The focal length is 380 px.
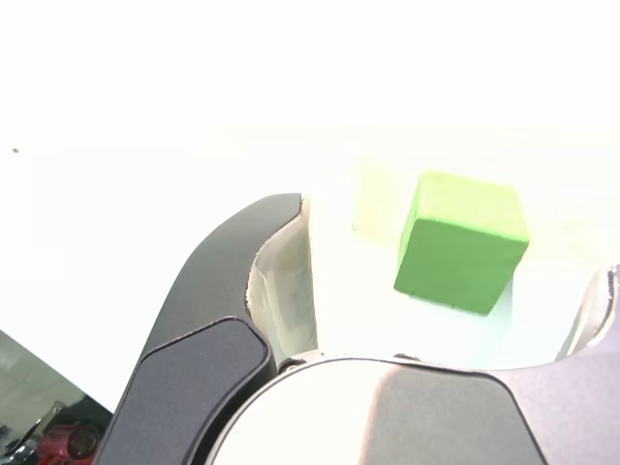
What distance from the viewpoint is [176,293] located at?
8.1cm

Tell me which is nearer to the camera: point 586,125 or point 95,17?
point 586,125

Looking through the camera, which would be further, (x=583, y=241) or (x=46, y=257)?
(x=46, y=257)

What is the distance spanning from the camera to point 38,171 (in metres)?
0.244

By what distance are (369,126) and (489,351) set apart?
154mm

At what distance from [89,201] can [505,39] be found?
0.247 metres

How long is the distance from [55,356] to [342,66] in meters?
0.422

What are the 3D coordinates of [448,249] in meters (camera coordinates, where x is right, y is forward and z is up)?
(0.054, 0.146, -0.006)

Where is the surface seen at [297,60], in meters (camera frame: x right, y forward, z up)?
(-0.004, 0.161, 0.074)

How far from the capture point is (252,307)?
0.076 m

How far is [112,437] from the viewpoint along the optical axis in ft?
0.192

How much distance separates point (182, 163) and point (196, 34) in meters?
0.067

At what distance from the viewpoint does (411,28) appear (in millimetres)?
143

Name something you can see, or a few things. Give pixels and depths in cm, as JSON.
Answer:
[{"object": "green cube", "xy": [461, 240], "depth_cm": 14.2}]

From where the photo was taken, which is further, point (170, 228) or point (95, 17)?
point (170, 228)

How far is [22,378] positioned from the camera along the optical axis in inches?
51.01

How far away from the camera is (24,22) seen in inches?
7.38

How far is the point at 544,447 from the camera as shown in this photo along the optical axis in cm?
4.9
